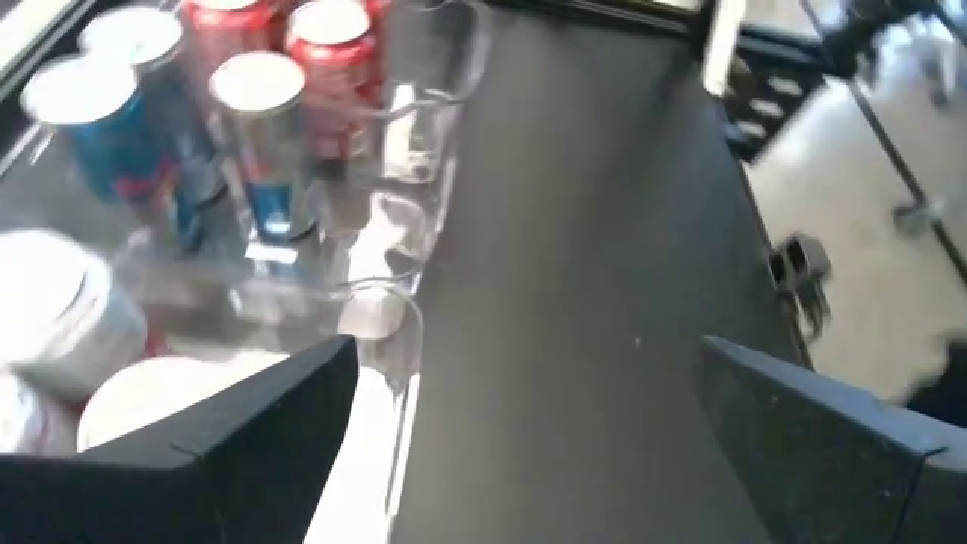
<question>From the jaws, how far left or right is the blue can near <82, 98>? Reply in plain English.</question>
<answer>Roughly 23.9 cm to the left for the blue can near <82, 98>.</answer>
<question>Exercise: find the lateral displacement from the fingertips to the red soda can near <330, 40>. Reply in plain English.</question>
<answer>12.9 cm to the left, more or less.</answer>
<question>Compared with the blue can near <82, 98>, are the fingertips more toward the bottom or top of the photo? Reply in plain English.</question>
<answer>The fingertips are closer to the bottom edge than the blue can near <82, 98>.</answer>
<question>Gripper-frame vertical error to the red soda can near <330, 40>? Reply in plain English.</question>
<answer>In the gripper's frame, the vertical correction needed to align with the red soda can near <330, 40> is 9.9 cm up.</answer>
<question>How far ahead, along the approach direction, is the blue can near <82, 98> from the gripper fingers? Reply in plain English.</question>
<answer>Around 19.3 cm to go.</answer>
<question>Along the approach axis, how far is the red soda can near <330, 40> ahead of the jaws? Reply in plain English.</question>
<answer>30.5 cm.</answer>
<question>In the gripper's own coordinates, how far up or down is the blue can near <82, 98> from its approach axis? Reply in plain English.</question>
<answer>The blue can near <82, 98> is 5.7 cm up.</answer>
